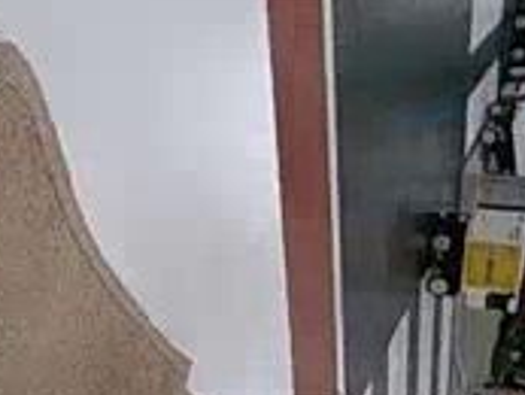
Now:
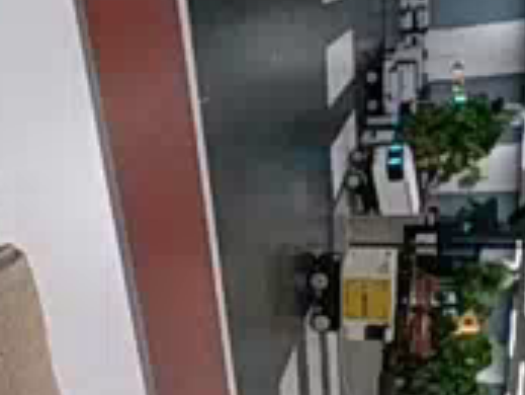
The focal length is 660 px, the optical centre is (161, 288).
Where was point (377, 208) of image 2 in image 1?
[514, 168]
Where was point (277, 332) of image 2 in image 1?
[391, 292]
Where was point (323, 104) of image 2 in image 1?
[463, 51]
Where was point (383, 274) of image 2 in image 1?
[513, 240]
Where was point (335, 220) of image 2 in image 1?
[464, 178]
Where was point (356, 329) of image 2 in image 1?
[477, 296]
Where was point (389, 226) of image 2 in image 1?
[524, 189]
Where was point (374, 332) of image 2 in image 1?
[497, 301]
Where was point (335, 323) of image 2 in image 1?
[454, 288]
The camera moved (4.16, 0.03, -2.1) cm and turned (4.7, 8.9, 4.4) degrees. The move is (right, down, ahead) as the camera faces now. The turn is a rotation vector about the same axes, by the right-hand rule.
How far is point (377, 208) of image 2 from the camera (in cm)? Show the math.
Same point in image 1: (514, 168)
Lens distortion: small
Corrected for the turn = (514, 168) rotated by (-4.7, -8.9, -4.4) degrees = (381, 208)
Shift in x = 381 - 377 = 4 px, too small to triangulate
Depth by eye ≈ 702.6 cm
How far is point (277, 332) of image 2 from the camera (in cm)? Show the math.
Same point in image 1: (391, 292)
Lens distortion: small
Corrected for the turn = (391, 292) rotated by (-4.7, -8.9, -4.4) degrees = (283, 332)
Shift in x = 283 - 277 = 6 px, too small to triangulate
Depth by eye ≈ 471.1 cm
